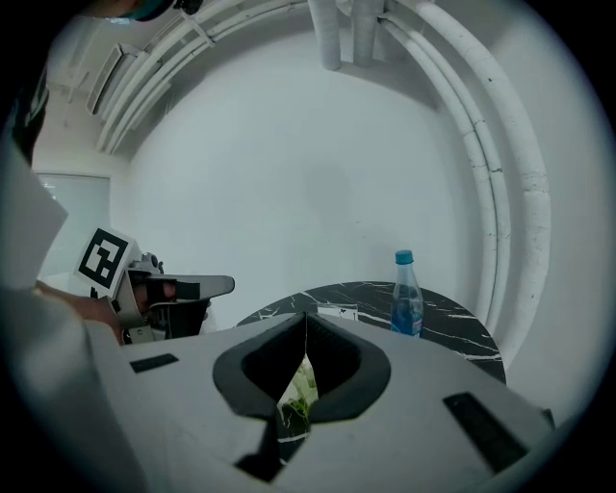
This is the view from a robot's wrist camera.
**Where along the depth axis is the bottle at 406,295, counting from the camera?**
8.7 inches or so.

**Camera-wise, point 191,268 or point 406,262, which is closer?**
Point 406,262 is the nearer one.

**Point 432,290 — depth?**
It's roughly 23.5 inches from the lens.

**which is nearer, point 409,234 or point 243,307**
Should be point 409,234.

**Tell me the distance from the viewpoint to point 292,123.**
It's roughly 26.1 inches from the lens.

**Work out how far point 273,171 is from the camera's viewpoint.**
Depth: 28.5 inches.

